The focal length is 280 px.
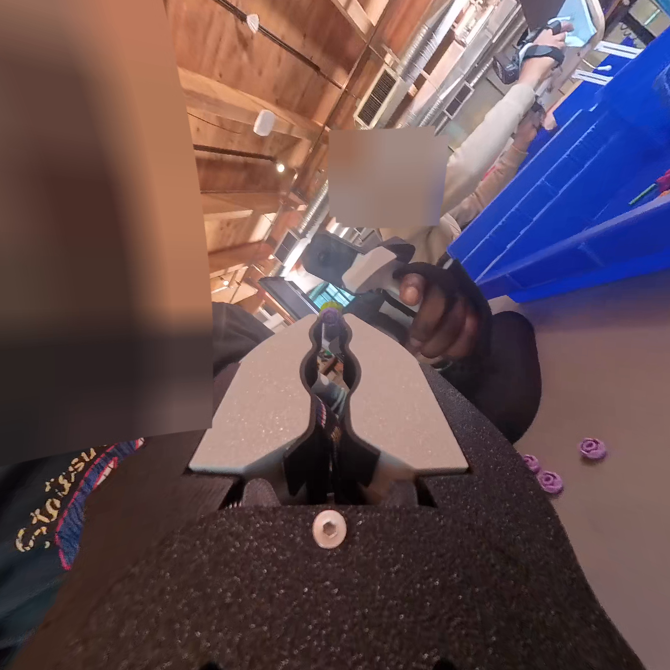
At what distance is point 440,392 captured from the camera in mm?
85

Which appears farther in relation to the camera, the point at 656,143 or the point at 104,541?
the point at 656,143

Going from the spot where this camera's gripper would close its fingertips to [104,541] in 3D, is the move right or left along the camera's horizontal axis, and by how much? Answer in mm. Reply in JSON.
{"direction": "left", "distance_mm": 40}

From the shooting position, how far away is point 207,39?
8.098ft

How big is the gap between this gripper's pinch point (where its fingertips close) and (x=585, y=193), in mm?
380

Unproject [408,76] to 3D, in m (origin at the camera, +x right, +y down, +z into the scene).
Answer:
(0.980, -3.469, 3.768)

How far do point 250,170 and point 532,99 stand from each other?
4142 millimetres

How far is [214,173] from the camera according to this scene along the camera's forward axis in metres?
3.650

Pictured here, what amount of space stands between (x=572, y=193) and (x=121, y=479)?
46.3 centimetres

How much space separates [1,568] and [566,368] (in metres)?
0.366

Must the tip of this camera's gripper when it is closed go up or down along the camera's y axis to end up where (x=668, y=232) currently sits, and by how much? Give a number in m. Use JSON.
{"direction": "up", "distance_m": 0.048}

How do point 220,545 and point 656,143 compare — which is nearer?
point 220,545

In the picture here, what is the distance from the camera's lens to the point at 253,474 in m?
0.063

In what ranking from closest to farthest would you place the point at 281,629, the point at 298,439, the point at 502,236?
the point at 281,629
the point at 298,439
the point at 502,236

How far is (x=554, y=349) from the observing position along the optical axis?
209 mm

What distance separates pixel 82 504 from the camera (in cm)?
18.6

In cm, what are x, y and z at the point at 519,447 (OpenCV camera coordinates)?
(10.9, 6.6, 16.6)

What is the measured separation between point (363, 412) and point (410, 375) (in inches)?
0.90

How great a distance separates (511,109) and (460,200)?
23.4 cm

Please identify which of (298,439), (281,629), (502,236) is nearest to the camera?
(281,629)

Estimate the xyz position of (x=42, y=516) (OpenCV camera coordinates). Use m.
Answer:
(-0.187, 0.116, 0.180)

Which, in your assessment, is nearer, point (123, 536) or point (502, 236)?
point (123, 536)

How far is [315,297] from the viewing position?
15.360 ft

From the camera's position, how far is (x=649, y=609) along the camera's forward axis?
8.4 cm

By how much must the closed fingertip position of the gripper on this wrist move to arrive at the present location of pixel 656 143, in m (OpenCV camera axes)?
(0.383, -0.218, 0.189)

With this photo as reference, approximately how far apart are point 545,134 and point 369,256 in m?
1.561

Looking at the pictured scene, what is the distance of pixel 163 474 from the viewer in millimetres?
62
